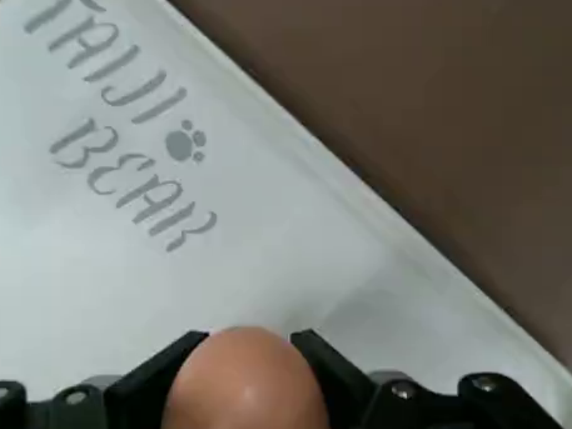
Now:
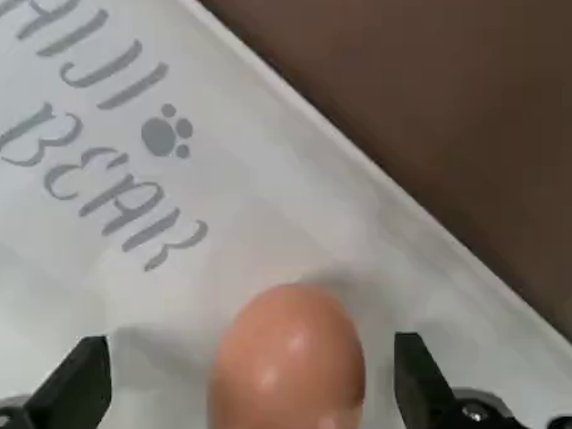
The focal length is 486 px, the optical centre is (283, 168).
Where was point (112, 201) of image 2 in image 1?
[141, 196]
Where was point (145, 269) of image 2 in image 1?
[167, 250]
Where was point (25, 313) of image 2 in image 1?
[72, 284]
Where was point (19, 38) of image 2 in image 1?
[69, 67]
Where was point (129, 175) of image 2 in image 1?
[155, 175]
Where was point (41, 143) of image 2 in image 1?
[86, 149]
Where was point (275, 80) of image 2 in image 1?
[272, 102]
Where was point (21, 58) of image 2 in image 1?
[71, 82]
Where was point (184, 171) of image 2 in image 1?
[199, 173]
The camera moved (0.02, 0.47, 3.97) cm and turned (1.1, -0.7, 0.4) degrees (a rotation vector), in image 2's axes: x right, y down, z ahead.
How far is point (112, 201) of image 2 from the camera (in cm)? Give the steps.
Same point in image 1: (141, 196)
Lens distortion: small
Without the rotation = (141, 196) rotated by (-1.1, 0.7, -0.4) degrees = (147, 206)
Disparity in x = 147 - 112 = 35 px
Pixels from centre = 147 - 283 = -136 px
Depth = (focal length · move right - pixels from centre · move ahead) / disparity = (486 · 0.02 - (-136) · 3.97) / 35 = (9.72 - (-539.92)) / 35 = 549.64 / 35 = 15.7 cm
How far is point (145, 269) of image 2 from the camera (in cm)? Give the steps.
Same point in image 1: (167, 250)
Lens distortion: small
Without the rotation = (167, 250) rotated by (-1.1, 0.7, -0.4) degrees = (173, 260)
Disparity in x = 173 - 145 = 28 px
Pixels from centre = 173 - 283 = -110 px
Depth = (focal length · move right - pixels from centre · move ahead) / disparity = (486 · 0.02 - (-110) · 3.97) / 28 = (9.72 - (-436.7)) / 28 = 446.42 / 28 = 15.9 cm
